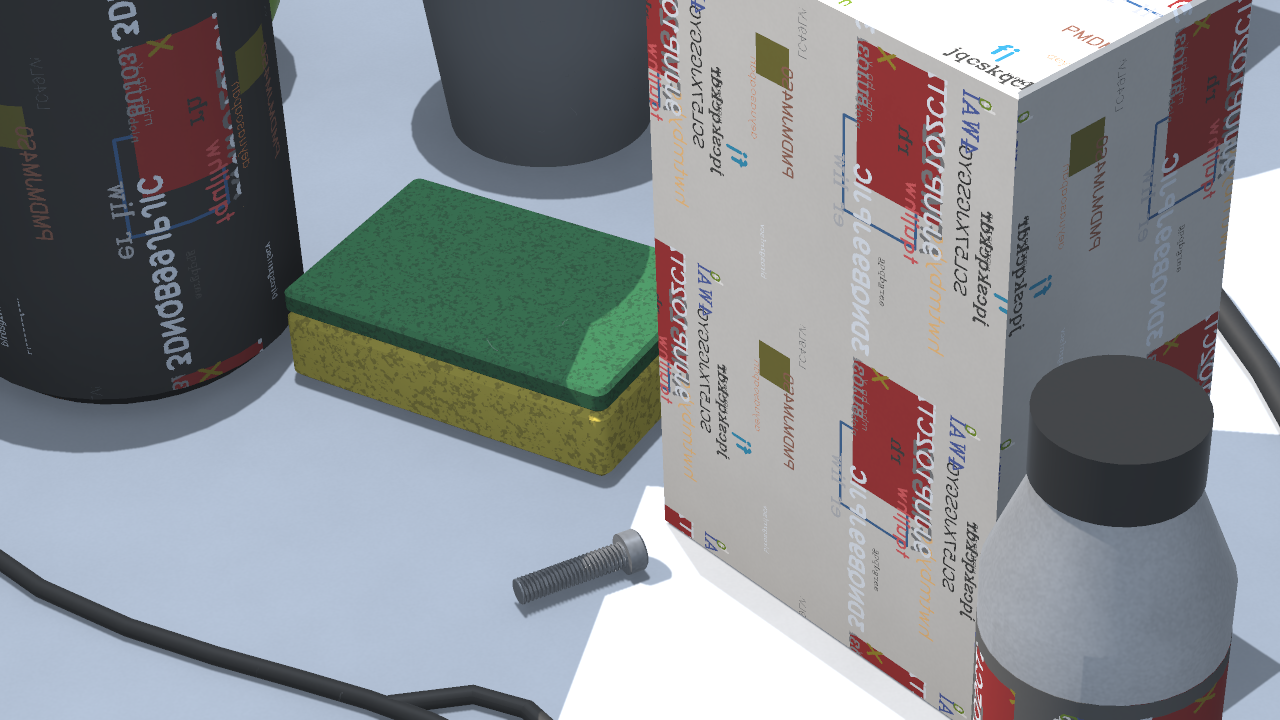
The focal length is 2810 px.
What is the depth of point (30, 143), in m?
0.614
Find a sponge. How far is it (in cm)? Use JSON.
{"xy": [489, 324], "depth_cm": 64.1}
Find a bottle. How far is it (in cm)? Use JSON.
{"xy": [1108, 556], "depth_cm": 46.1}
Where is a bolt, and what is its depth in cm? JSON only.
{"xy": [585, 567], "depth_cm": 59.9}
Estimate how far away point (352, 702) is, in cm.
57.4
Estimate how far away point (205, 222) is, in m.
0.637
